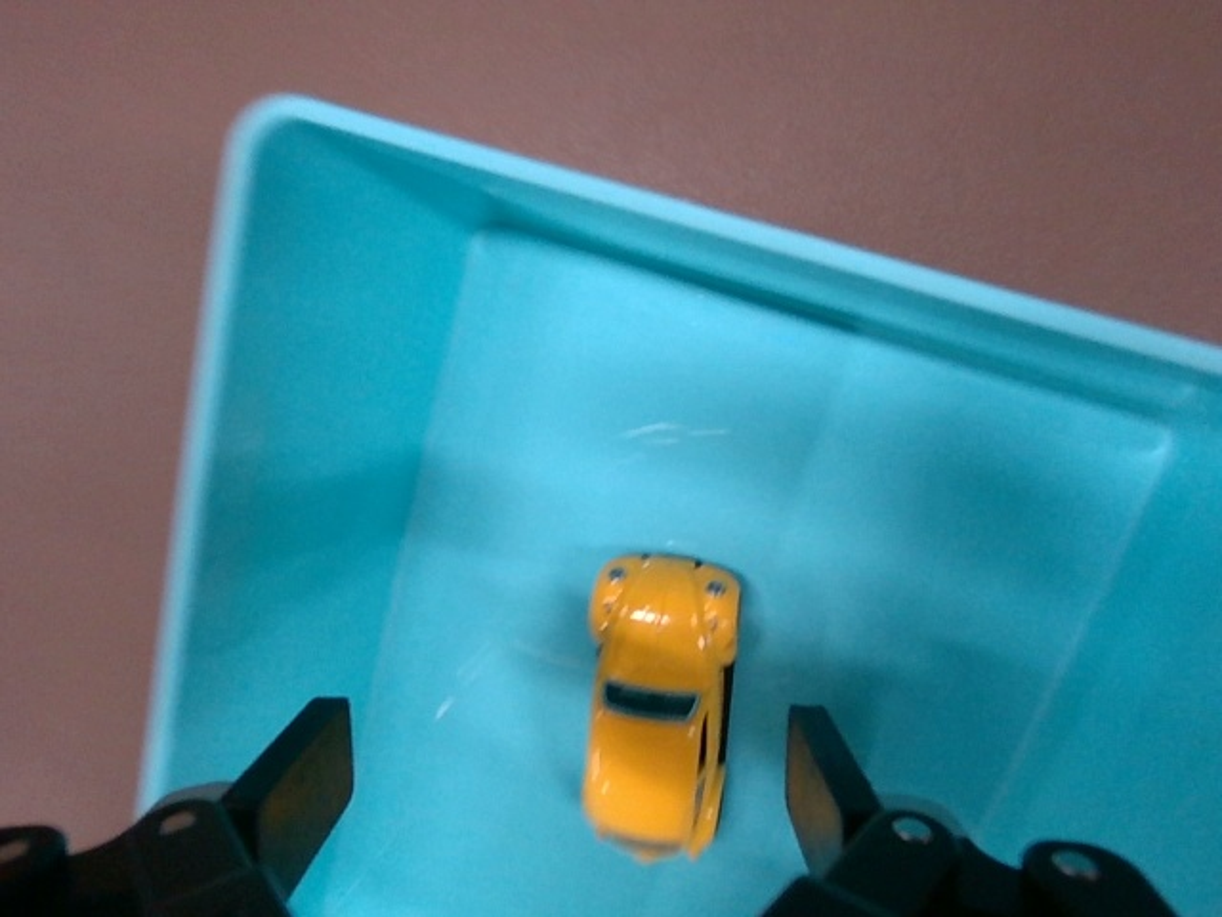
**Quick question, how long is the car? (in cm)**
9.7 centimetres.

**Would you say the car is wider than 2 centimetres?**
Yes.

